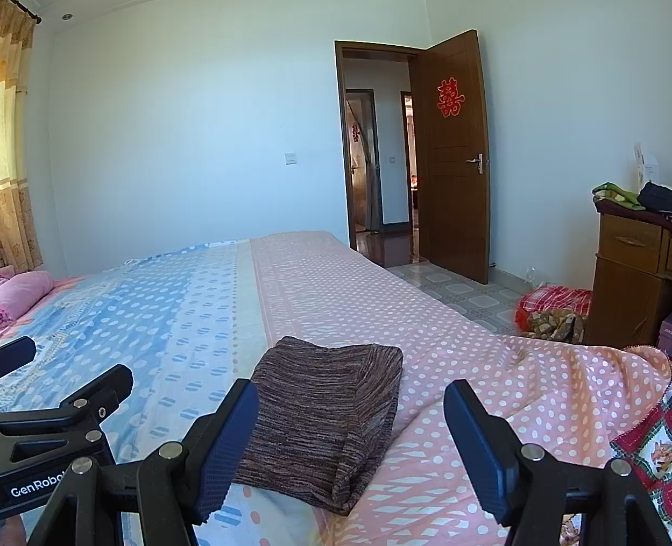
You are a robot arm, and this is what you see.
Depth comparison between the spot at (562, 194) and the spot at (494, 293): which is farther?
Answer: spot at (494, 293)
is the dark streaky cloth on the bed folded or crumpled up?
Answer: folded, lying flat
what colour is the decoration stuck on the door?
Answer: the decoration on the door is red.
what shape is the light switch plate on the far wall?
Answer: roughly rectangular
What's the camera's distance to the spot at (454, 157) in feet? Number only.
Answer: 8.2
